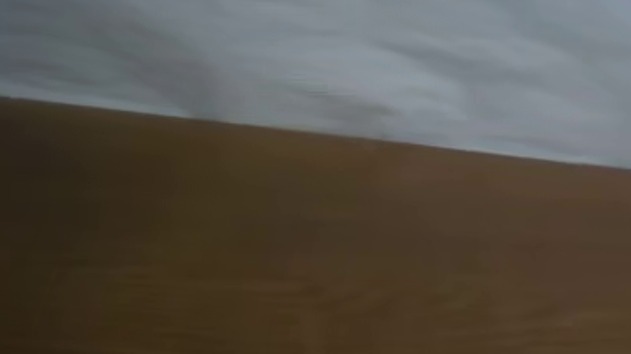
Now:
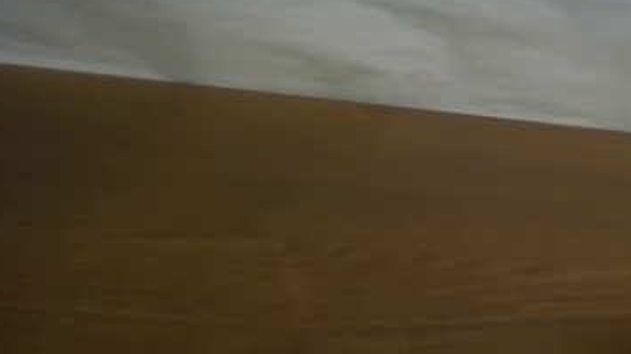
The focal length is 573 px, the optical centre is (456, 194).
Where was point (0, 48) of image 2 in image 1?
[31, 85]
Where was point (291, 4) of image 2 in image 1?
[308, 46]
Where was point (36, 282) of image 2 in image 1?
[66, 322]
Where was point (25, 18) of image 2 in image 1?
[55, 57]
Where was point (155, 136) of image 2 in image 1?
[177, 174]
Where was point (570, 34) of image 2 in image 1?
[576, 76]
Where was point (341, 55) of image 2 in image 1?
[355, 95]
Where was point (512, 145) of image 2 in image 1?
[519, 184]
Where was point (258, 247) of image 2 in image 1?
[275, 288]
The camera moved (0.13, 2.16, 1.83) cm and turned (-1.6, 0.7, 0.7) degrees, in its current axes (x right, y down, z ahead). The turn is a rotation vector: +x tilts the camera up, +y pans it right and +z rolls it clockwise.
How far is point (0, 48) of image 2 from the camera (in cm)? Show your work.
Same point in image 1: (31, 85)
Lens distortion: small
Corrected for the turn = (31, 85) rotated by (1.6, -0.7, -0.7) degrees = (16, 73)
Disparity in y = 73 − 48 = 25 px
Pixels from centre = 73 − 194 = -121 px
Depth = (focal length × move down − pixels from centre × move ahead) / disparity = (573 × 2.16 − (-121) × 1.83) / 25 = (1237.68 − (-221.43)) / 25 = 1459.11 / 25 = 58.4 cm
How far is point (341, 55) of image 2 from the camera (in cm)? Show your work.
Same point in image 1: (355, 95)
Lens distortion: small
Corrected for the turn = (355, 95) rotated by (1.6, -0.7, -0.7) degrees = (346, 79)
Disparity in y = 79 − 55 = 24 px
Pixels from centre = 79 − 194 = -115 px
Depth = (focal length × move down − pixels from centre × move ahead) / disparity = (573 × 2.16 − (-115) × 1.83) / 24 = (1237.68 − (-210.45)) / 24 = 1448.13 / 24 = 60.3 cm
